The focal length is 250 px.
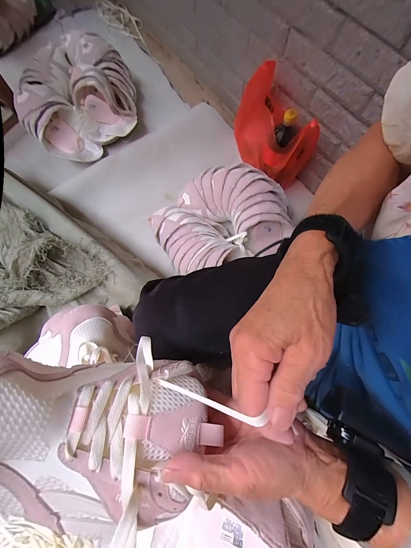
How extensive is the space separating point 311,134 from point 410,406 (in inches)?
22.63

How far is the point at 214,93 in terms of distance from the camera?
966 millimetres

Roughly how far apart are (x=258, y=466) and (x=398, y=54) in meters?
0.66

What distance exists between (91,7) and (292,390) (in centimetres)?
181.4

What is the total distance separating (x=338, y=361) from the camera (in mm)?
325

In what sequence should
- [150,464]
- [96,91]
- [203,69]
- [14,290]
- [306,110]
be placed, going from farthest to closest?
[203,69]
[96,91]
[306,110]
[14,290]
[150,464]

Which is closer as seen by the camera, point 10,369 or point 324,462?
point 10,369

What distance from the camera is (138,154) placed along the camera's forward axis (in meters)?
0.91

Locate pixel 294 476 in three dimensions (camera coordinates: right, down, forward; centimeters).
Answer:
(6.4, 14.6, 18.3)

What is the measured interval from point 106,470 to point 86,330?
0.22 meters

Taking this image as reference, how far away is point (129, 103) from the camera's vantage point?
0.91 meters

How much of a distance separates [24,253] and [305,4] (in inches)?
30.94

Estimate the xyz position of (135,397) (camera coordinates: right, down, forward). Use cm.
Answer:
(-5.6, 9.8, 20.3)

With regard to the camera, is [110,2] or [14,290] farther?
[110,2]

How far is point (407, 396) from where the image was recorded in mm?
236

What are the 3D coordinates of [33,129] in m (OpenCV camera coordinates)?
(-0.546, -0.461, 0.809)

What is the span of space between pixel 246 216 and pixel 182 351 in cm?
47.5

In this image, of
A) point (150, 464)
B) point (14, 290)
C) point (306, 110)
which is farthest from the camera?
point (306, 110)

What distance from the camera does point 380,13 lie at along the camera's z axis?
43.4cm

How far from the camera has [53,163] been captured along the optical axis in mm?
927

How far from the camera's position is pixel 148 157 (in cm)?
92.1

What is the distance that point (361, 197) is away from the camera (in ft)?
0.77
